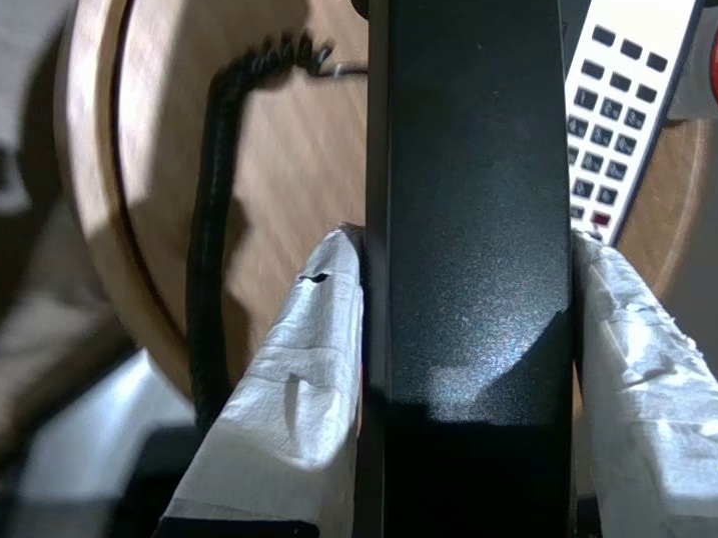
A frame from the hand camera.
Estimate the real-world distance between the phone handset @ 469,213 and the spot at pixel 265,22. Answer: ~25.2 centimetres
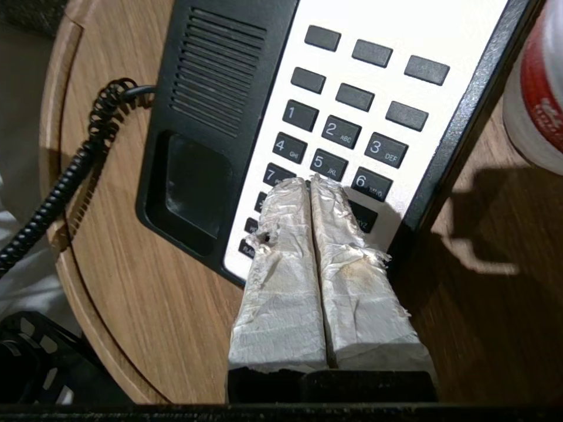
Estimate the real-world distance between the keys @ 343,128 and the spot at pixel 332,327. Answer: ~9.7 centimetres
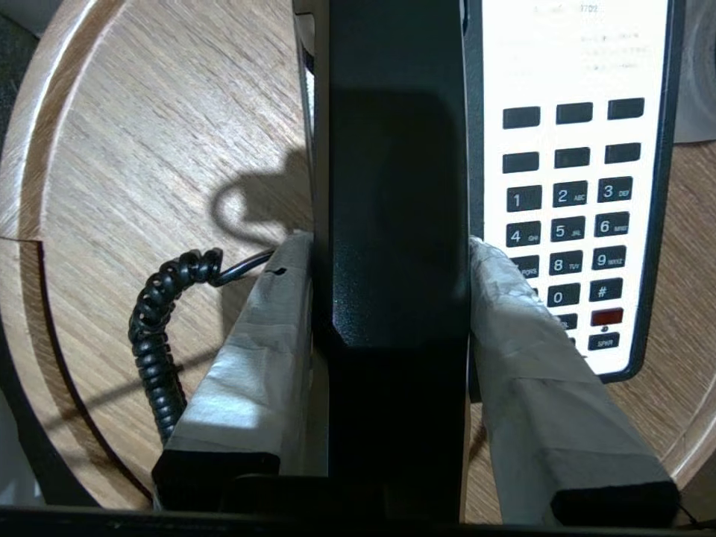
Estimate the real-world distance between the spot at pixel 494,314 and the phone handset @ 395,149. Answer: ~3.8 centimetres
